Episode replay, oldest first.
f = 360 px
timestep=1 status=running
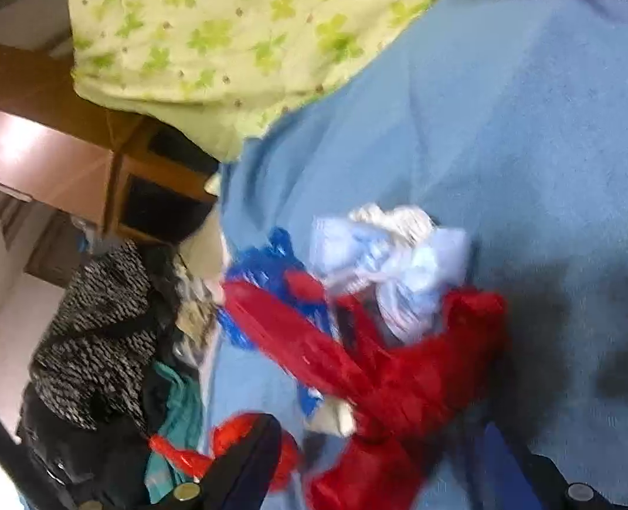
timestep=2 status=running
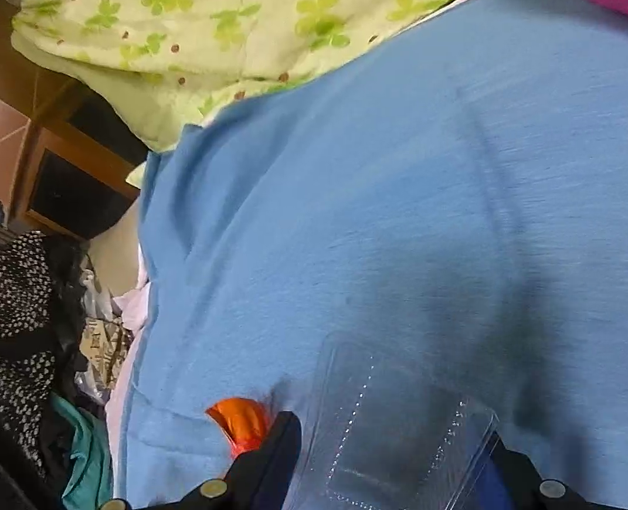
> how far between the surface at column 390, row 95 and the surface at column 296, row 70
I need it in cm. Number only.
33.6
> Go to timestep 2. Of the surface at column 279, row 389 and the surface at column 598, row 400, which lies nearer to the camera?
surface at column 598, row 400
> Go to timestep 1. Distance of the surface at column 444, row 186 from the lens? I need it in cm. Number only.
22.6
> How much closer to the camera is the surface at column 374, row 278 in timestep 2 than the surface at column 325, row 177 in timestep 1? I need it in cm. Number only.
25.3
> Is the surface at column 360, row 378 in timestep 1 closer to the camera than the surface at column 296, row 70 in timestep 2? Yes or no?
yes
